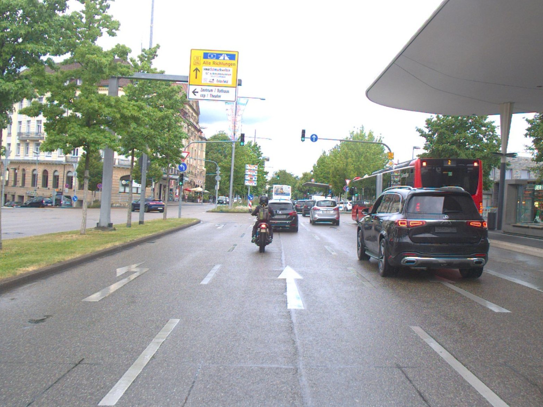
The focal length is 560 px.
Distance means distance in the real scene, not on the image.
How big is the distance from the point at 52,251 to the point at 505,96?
25093mm

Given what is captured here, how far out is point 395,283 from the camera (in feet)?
35.1

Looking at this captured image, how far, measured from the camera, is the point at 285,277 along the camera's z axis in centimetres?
1124

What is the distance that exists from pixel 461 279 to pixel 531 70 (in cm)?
1683

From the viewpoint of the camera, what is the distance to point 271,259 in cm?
1426

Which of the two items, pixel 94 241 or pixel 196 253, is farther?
pixel 94 241

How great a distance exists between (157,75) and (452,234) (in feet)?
57.6

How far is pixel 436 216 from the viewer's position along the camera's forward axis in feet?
34.1

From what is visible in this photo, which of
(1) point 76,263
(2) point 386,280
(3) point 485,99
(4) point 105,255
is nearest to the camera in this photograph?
(2) point 386,280

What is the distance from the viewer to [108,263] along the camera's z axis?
43.4 feet

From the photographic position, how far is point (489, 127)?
178ft

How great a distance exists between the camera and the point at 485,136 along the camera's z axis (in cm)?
5485

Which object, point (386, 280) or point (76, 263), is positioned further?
point (76, 263)

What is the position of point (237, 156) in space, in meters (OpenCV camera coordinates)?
(-3.89, -5.19, 64.75)

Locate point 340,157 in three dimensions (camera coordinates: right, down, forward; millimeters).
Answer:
(8842, -5655, 72350)

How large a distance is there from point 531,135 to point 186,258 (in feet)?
142

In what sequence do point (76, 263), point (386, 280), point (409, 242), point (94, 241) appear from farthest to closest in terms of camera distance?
point (94, 241) → point (76, 263) → point (386, 280) → point (409, 242)

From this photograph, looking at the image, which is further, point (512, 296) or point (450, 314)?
point (512, 296)

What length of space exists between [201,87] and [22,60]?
29.0 ft

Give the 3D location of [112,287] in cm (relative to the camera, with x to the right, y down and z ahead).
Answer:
(-270, 136, 964)

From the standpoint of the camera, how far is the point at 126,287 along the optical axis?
31.5ft

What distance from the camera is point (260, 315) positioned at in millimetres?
7662

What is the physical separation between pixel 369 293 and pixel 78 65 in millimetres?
14483
